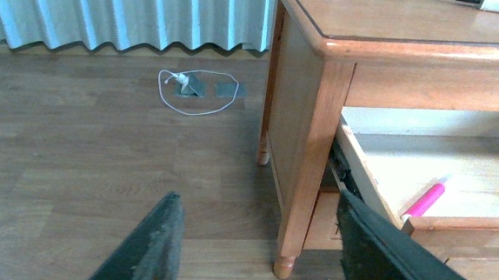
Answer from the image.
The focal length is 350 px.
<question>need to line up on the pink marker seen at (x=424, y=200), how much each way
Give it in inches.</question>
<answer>Right by 10.1 inches; down by 9.1 inches</answer>
